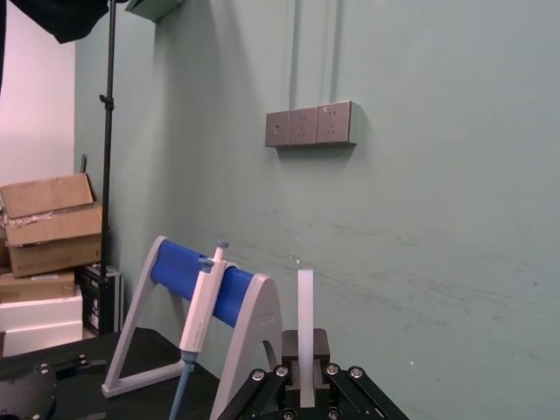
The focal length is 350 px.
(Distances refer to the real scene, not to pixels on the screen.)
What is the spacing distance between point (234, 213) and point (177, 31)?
75.8 centimetres

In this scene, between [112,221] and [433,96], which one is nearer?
[433,96]

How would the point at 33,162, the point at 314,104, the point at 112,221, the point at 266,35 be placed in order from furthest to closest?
1. the point at 33,162
2. the point at 112,221
3. the point at 266,35
4. the point at 314,104

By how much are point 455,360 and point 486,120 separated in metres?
0.421

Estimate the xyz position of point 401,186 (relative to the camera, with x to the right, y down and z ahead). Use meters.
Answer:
(0.232, -0.057, 0.678)

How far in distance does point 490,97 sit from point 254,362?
2.784 feet

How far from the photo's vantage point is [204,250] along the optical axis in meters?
1.163

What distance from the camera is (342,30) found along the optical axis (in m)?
0.768

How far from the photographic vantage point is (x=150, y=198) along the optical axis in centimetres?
144.8

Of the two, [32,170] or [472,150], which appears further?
[32,170]

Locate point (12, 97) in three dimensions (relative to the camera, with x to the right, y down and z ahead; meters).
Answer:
(-1.633, -0.713, 2.060)

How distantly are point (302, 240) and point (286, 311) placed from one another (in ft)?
0.645

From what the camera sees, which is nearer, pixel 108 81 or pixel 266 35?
pixel 266 35

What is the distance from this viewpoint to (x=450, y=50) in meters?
0.611

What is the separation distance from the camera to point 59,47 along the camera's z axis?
2173mm

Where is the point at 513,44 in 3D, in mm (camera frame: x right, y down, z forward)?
(366, -274, 544)

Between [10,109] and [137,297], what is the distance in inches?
85.58

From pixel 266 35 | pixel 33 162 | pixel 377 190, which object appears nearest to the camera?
pixel 377 190

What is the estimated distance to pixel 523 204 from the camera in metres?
0.537

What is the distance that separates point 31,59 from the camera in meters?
2.095

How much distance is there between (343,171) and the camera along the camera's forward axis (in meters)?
0.772

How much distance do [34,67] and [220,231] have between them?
1.932 metres

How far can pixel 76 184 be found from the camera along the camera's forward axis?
166.4 centimetres
